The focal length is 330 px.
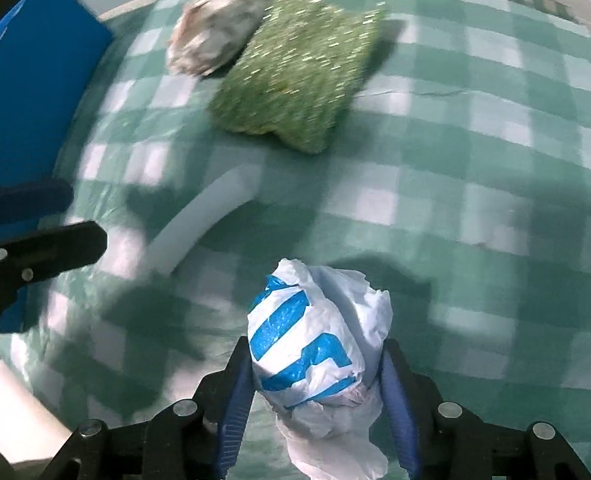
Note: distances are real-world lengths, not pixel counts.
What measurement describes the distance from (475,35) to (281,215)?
0.171 m

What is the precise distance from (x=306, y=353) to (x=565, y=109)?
0.196 meters

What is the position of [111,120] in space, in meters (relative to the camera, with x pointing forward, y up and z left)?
(0.226, 0.100, 0.151)

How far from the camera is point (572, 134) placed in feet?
0.428

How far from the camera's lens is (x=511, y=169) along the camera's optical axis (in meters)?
0.139

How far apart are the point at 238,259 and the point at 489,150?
5.66 inches

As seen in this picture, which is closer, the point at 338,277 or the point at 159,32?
the point at 338,277

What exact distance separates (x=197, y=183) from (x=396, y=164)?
11.2 centimetres

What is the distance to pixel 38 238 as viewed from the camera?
3.85 inches

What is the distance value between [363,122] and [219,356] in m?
0.146

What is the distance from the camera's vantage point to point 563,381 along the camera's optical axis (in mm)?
111

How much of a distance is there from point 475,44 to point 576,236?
0.129m

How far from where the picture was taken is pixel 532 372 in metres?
0.118

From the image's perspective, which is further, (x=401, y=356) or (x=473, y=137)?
(x=473, y=137)

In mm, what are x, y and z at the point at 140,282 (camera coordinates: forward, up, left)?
(186, -25, 96)

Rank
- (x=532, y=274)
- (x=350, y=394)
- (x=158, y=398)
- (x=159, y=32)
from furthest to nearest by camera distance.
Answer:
(x=159, y=32) > (x=158, y=398) > (x=532, y=274) > (x=350, y=394)

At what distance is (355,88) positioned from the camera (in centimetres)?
17.1

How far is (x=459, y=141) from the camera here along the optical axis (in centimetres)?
14.9

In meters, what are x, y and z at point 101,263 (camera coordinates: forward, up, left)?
(0.199, -0.014, 0.135)

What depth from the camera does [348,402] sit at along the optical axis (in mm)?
98

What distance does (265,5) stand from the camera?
0.577 ft

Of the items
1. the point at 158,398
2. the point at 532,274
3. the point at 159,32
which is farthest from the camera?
the point at 159,32

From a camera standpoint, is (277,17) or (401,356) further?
(277,17)
